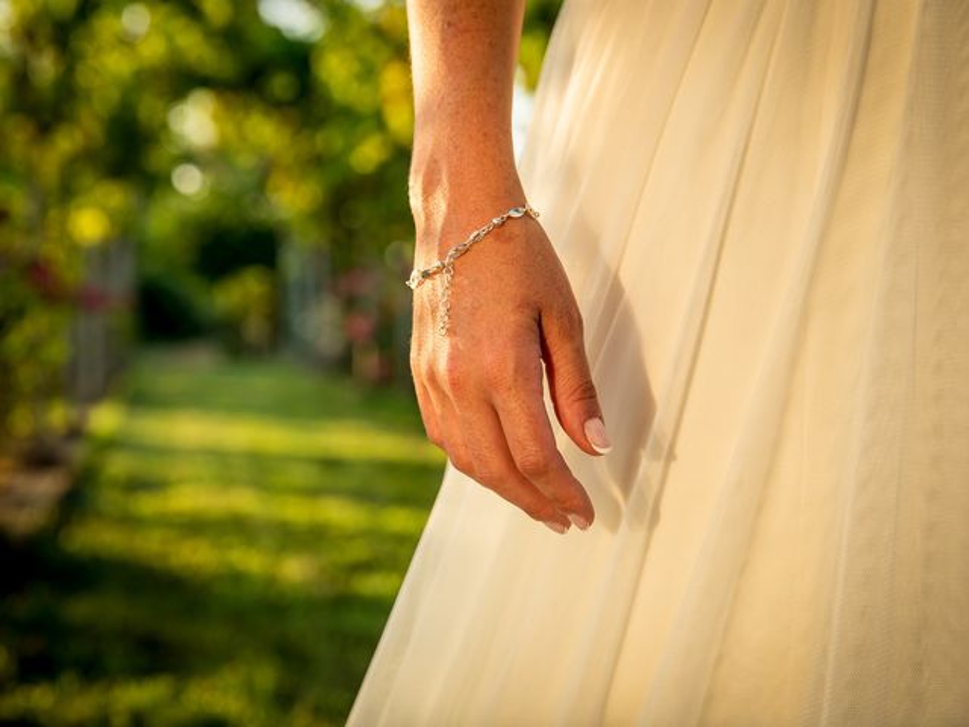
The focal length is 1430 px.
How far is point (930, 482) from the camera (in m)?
0.56
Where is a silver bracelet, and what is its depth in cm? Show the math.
Pixel: (456, 253)
Edge pixels: (415, 290), (526, 202)
Span in the image = √((526 - 415)² + (290 - 202)²) = 142 px
True span ≈ 6.3 cm
Distance from the camera = focal length · true span / span in the image = 1430 · 6.3 / 142 = 63.4 cm
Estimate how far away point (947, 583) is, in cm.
55.5
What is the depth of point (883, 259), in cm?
57.0
